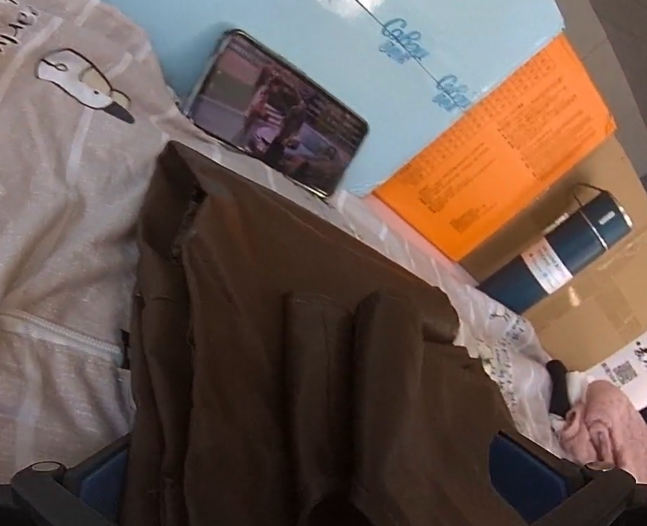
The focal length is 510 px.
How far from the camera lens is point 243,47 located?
32.2 centimetres

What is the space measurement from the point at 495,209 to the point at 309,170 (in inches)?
11.86

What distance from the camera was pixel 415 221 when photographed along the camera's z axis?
1.987 ft

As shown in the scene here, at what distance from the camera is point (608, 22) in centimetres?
393.3

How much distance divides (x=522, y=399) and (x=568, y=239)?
0.755 ft

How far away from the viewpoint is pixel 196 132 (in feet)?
1.04

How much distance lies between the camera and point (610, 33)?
4.07 m

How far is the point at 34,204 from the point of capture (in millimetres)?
165

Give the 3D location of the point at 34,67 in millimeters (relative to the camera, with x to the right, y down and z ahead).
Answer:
(-141, -100, 212)

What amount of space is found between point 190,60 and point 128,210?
0.517 feet

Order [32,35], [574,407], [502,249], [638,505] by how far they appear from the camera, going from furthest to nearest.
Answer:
1. [502,249]
2. [574,407]
3. [32,35]
4. [638,505]

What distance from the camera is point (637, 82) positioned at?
4373mm

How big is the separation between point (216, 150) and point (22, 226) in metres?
0.18

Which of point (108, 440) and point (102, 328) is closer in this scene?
point (108, 440)

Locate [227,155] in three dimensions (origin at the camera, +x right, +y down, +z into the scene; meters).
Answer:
(-0.062, -0.071, 0.327)

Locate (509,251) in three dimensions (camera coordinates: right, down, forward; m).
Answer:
(0.247, -0.019, 0.656)

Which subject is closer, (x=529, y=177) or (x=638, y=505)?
(x=638, y=505)

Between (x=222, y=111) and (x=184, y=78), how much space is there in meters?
0.04

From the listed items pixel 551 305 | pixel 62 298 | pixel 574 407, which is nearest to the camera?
pixel 62 298

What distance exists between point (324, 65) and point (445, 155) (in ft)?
0.77

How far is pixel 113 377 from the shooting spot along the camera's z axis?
149 mm

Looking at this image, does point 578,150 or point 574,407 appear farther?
point 578,150

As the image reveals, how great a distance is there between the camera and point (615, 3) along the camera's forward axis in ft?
11.44
